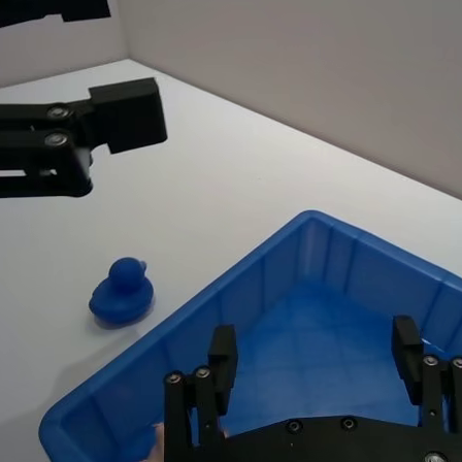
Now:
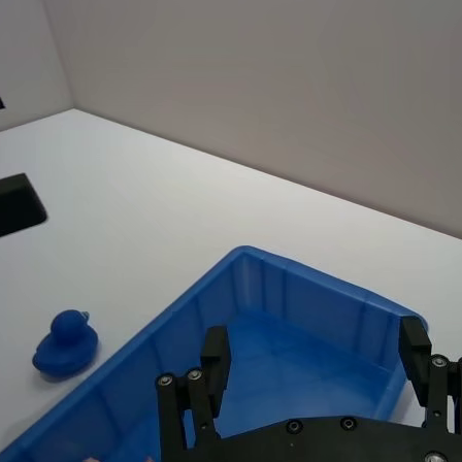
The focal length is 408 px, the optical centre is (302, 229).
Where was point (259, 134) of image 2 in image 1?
[322, 98]
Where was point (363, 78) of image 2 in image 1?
[448, 44]
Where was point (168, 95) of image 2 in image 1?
[229, 50]
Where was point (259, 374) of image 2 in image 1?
[318, 346]
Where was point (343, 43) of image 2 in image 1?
[432, 3]
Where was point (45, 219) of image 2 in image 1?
[164, 137]
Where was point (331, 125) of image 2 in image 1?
[403, 93]
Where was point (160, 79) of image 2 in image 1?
[222, 33]
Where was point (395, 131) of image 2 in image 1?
out of view
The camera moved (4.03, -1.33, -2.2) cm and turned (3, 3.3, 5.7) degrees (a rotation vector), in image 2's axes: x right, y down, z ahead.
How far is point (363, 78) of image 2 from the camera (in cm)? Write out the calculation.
Match in image 1: (448, 44)
Lens distortion: small
Without the rotation = (448, 44) rotated by (-3, -3.3, -5.7) degrees = (402, 60)
Shift in x = 402 - 363 = 39 px
Pixels from centre = 402 - 302 = 100 px
Depth = (focal length × move right - pixels from centre × move ahead) / shift = (408 × 4.03 - 100 × (-2.2)) / 39 = (1644.24 - (-220)) / 39 = 1864.24 / 39 = 47.8 cm
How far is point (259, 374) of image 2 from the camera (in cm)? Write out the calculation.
Match in image 1: (318, 346)
Lens distortion: small
Without the rotation = (318, 346) rotated by (-3, -3.3, -5.7) degrees = (307, 368)
Shift in x = 307 - 259 = 48 px
Pixels from centre = 307 - 302 = 5 px
Depth = (focal length × move right - pixels from centre × move ahead) / shift = (408 × 4.03 - 5 × (-2.2)) / 48 = (1644.24 - (-11)) / 48 = 1655.24 / 48 = 34.5 cm
